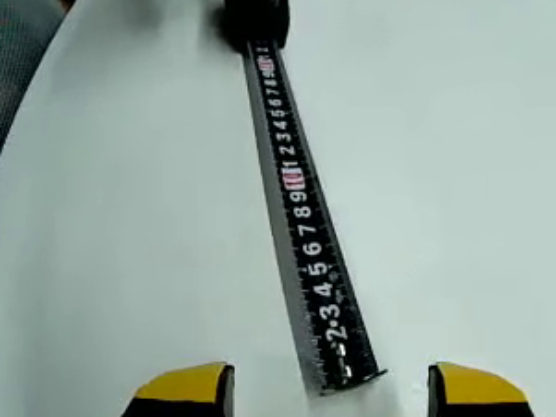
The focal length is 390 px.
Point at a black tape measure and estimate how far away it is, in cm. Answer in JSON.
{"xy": [333, 333], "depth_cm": 14.8}
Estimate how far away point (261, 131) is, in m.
0.225
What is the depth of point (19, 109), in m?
0.229
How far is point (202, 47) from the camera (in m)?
0.280
